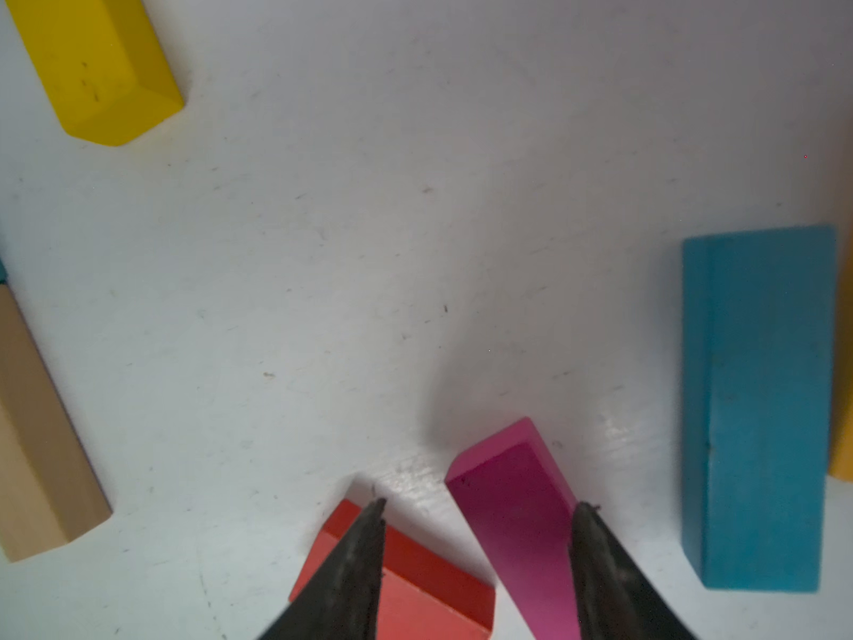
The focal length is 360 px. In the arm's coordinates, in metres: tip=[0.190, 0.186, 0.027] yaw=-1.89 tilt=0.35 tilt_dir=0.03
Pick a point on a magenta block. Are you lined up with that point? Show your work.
Magenta block: pixel (517, 510)
Spot straight below the gripper: (487, 521)
Error right in the picture ≈ 0.007 m
Error up in the picture ≈ 0.003 m
Picture right, in the arm's axes = (cos(yaw), sin(yaw)) = (cos(-1.89), sin(-1.89)) = (-0.314, -0.949)
Picture up, in the arm's axes = (-sin(yaw), cos(yaw)) = (0.949, -0.314)
Move = error right × picture right + error up × picture up = 0.007 × (-0.314, -0.949) + 0.003 × (0.949, -0.314) = (0.001, -0.008) m
Target = tip + move = (0.190, 0.186) + (0.001, -0.008) = (0.191, 0.178) m
Distance to move = √(0.001² + (-0.008)²) = 0.008 m
Lined up (within 0.02 m)? 0.008 < 0.02, so yes
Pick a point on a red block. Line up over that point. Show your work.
Red block: pixel (401, 569)
Spot straight below the gripper: (487, 521)
Error right in the picture ≈ -0.028 m
Error up in the picture ≈ -0.024 m
Picture right, in the arm's axes = (cos(yaw), sin(yaw)) = (cos(-1.89), sin(-1.89)) = (-0.314, -0.949)
Picture up, in the arm's axes = (-sin(yaw), cos(yaw)) = (0.949, -0.314)
Move = error right × picture right + error up × picture up = -0.028 × (-0.314, -0.949) + (-0.024) × (0.949, -0.314) = (-0.014, 0.034) m
Target = tip + move = (0.190, 0.186) + (-0.014, 0.034) = (0.176, 0.220) m
Distance to move = √((-0.014)² + 0.034²) = 0.037 m
Lined up before moving (within 0.02 m)? 0.037 ≥ 0.02, so no
